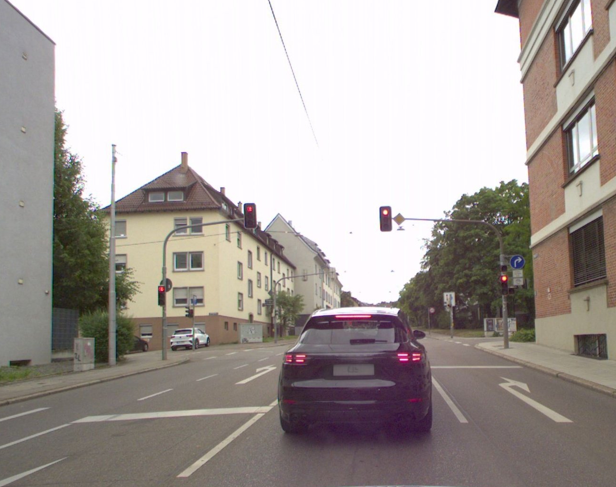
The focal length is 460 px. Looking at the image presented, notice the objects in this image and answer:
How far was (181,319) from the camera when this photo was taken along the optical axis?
39144 mm

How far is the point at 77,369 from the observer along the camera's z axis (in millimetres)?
16292

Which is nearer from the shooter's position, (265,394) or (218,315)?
(265,394)

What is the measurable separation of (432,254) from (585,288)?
38897 mm

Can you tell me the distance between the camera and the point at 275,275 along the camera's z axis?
5854 centimetres

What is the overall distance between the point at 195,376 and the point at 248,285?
33.1 metres

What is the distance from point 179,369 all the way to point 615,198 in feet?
49.6

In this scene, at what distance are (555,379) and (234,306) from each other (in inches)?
1378

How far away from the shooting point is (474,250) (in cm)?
4041

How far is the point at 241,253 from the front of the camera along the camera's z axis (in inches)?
1802

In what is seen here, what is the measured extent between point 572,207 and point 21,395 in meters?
16.6

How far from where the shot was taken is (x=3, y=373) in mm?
14677

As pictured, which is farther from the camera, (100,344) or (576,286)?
(100,344)

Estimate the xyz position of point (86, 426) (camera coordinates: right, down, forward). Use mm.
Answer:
(-3414, 2854, 7520)

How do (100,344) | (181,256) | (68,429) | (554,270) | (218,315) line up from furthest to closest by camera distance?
1. (181,256)
2. (218,315)
3. (100,344)
4. (554,270)
5. (68,429)

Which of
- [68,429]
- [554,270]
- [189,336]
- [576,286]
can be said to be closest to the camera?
[68,429]

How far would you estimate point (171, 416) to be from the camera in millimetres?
7548

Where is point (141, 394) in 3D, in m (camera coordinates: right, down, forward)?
(-3.67, 3.40, 10.68)

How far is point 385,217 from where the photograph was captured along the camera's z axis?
19.4 meters

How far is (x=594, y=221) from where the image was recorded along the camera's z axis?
44.0ft

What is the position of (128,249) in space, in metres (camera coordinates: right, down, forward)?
(-14.35, 0.78, 41.06)

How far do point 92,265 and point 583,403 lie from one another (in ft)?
68.1

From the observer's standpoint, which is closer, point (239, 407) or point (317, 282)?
point (239, 407)
